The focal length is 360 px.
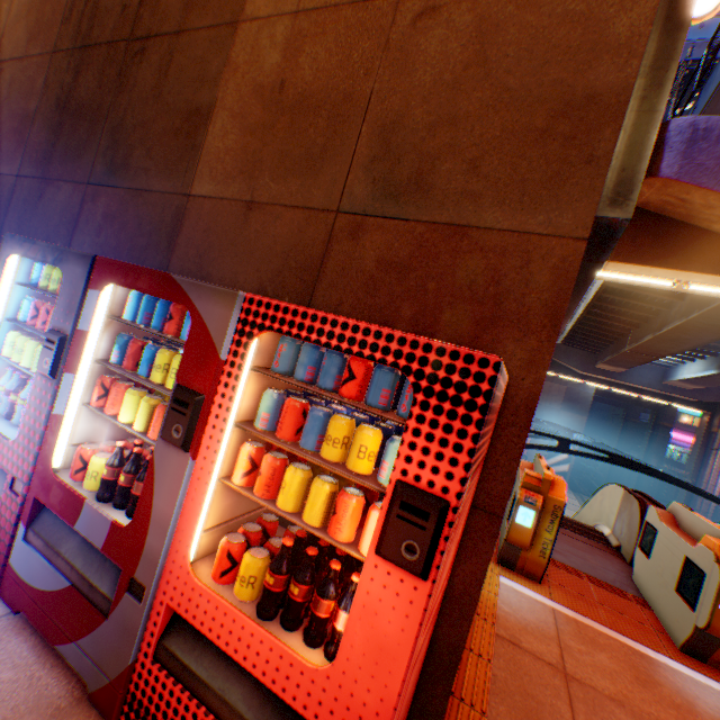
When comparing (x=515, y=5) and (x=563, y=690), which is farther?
(x=563, y=690)

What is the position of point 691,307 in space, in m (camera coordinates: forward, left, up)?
(15.95, -14.68, 2.32)

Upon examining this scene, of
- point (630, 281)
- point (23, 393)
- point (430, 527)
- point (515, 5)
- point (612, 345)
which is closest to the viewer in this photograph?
point (430, 527)

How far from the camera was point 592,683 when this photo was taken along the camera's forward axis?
2.78 m

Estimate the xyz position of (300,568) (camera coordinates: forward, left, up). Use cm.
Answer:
(147, 24, -85)

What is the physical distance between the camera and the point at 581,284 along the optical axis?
10.4 feet

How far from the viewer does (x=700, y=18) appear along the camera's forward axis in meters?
2.71

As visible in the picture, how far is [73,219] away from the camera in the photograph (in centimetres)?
373

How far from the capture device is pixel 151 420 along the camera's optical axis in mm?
1954

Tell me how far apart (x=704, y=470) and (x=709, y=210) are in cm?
3528

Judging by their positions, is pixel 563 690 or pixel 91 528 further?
pixel 563 690

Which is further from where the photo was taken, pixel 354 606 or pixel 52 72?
pixel 52 72

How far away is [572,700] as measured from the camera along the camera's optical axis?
2.55 m

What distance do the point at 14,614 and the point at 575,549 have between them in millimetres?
6477

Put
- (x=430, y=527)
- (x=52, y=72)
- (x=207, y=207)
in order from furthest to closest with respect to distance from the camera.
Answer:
(x=52, y=72), (x=207, y=207), (x=430, y=527)

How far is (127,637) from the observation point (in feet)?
5.37

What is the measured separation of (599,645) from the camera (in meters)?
3.29

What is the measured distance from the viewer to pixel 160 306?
202 centimetres

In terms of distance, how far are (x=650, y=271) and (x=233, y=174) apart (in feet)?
35.3

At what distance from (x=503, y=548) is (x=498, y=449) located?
120 inches

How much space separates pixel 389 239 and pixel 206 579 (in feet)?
6.76

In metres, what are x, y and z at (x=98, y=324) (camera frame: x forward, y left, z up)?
(2.07, 1.50, 0.20)

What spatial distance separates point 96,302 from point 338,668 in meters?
2.12
